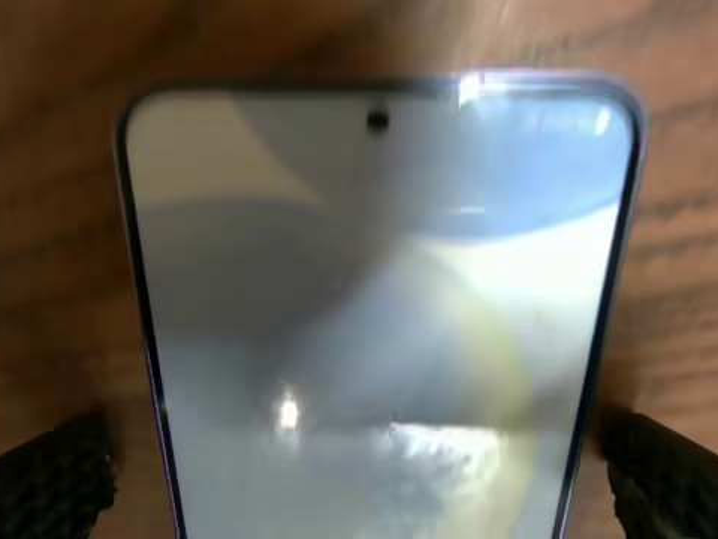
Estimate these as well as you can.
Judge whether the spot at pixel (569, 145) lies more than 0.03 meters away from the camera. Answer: yes
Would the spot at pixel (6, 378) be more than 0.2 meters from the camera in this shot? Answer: no
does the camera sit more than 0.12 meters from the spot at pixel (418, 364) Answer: no
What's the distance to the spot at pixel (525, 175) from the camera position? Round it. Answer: 0.07 meters
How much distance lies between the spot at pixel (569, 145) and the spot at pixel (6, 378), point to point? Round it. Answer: 0.11 meters
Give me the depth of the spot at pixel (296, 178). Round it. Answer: 0.07 meters
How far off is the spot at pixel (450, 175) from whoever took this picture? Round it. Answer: 0.07 meters
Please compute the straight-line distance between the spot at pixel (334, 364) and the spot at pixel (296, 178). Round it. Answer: 0.03 meters
